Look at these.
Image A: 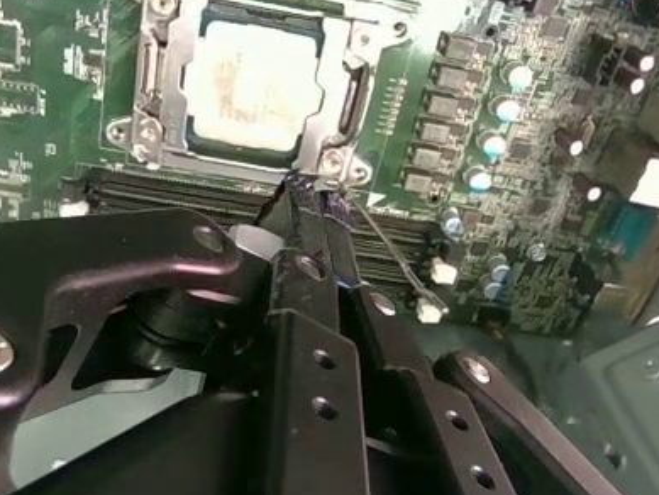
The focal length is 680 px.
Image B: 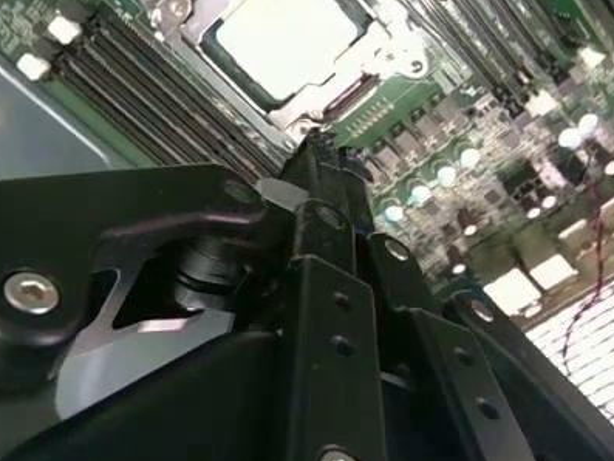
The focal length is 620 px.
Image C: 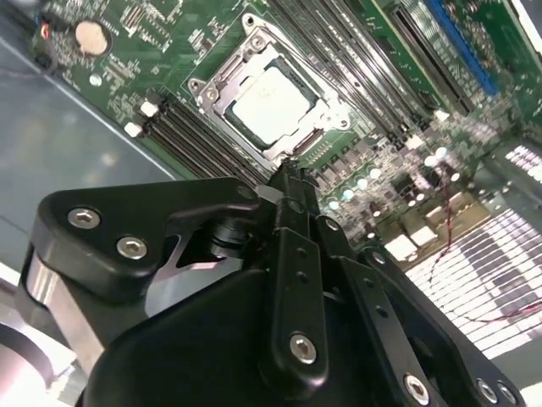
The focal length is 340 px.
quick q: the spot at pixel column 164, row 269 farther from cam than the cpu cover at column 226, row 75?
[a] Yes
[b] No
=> b
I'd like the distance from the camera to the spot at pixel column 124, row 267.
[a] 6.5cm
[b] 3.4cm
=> a
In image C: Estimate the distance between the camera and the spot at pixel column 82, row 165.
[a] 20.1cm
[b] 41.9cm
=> a
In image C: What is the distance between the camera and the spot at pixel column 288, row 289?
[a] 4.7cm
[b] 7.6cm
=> b
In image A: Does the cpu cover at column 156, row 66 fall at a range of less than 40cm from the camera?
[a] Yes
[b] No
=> a
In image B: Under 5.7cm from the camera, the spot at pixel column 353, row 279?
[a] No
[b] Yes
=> a
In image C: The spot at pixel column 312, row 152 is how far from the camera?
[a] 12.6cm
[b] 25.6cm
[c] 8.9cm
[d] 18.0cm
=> b
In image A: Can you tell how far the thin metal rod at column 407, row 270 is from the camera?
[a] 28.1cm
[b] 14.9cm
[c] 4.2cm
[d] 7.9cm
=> a
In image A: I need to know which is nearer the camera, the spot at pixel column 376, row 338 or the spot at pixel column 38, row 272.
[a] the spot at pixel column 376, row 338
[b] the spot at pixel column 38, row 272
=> b
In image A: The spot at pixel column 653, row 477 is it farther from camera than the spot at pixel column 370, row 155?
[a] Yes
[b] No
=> b
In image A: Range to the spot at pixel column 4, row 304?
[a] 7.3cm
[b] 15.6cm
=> a
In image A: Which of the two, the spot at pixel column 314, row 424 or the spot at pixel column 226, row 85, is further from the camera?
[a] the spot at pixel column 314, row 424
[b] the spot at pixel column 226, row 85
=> b
